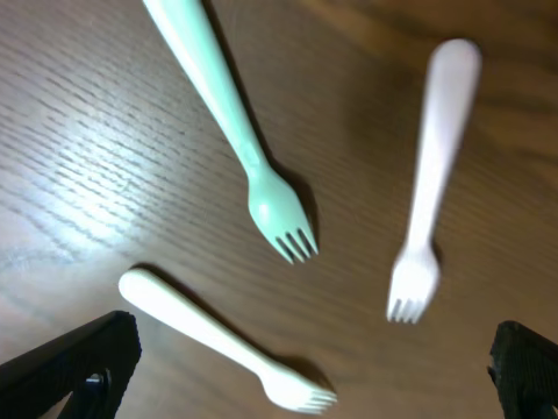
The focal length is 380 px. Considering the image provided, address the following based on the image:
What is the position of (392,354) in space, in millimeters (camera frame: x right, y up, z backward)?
(75, -95, -242)

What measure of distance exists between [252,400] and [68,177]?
0.18 m

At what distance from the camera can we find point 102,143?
199 millimetres

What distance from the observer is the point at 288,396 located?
0.25 meters

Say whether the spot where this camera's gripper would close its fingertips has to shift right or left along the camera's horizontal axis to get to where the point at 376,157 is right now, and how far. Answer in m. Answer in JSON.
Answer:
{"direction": "right", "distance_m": 0.043}

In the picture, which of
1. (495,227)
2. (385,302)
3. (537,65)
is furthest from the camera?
(385,302)

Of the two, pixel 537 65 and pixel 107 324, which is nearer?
pixel 107 324

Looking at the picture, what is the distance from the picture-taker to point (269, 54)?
0.18m

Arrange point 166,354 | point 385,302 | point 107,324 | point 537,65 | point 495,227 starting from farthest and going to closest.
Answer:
point 166,354, point 385,302, point 495,227, point 537,65, point 107,324

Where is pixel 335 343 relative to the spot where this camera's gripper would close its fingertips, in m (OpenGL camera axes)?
(0.029, -0.052, -0.146)

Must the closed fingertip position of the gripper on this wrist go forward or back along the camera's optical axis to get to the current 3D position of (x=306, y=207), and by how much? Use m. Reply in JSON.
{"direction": "forward", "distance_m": 0.112}

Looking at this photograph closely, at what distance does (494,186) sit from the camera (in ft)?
0.65

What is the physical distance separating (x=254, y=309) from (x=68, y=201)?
11.9 cm

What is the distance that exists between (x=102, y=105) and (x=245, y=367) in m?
0.18

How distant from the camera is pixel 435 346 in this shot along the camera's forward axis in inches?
9.40

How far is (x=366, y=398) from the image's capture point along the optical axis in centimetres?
25.8

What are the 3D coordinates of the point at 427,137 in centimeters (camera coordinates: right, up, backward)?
(7.6, 3.6, -18.6)

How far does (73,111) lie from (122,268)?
8.9cm

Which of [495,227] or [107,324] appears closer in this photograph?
[107,324]

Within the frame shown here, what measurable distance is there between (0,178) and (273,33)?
160 millimetres

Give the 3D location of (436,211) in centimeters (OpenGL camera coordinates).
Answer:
(8.7, -0.1, -20.1)

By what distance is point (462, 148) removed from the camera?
0.622 feet

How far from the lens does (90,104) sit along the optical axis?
7.53 inches

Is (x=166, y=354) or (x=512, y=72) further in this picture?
(x=166, y=354)

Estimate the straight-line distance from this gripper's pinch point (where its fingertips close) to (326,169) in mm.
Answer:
118

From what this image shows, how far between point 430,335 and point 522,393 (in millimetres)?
168

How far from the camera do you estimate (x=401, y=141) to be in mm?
190
